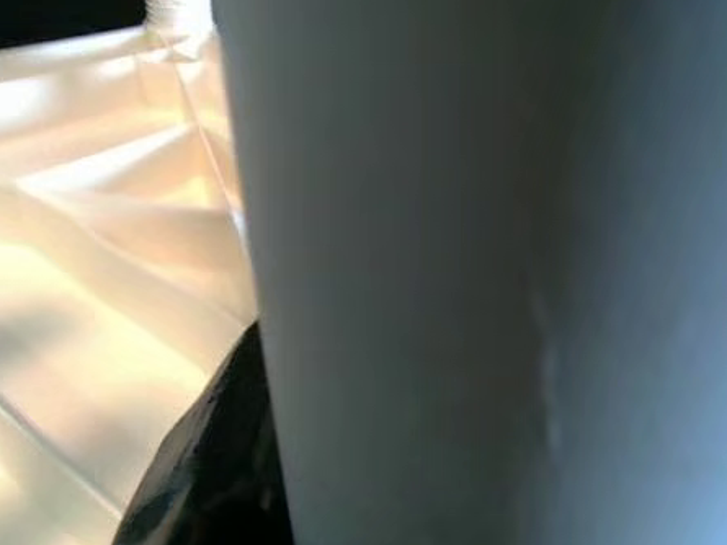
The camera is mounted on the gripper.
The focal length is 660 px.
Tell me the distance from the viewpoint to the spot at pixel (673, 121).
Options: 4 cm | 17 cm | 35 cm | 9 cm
4 cm
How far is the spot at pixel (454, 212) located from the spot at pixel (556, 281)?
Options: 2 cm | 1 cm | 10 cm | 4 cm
1 cm
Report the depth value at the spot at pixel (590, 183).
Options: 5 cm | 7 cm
5 cm
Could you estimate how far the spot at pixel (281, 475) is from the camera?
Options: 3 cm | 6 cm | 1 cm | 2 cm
6 cm
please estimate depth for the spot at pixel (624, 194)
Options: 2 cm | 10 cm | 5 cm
5 cm
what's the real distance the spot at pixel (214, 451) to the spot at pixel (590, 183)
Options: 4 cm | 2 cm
4 cm
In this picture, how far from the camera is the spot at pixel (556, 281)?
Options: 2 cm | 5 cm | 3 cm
5 cm
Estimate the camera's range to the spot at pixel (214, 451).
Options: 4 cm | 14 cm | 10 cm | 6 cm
6 cm
